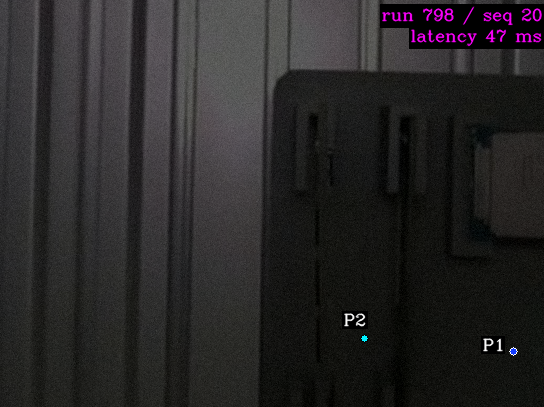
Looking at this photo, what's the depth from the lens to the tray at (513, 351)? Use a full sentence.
The tray at (513, 351) sits 350 mm from the camera.
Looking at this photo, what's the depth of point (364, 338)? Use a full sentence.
Relative to the camera, point (364, 338) sits at a depth of 349 mm.
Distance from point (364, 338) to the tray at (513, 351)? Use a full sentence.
The distance of the tray at (513, 351) from point (364, 338) is about 62 mm.
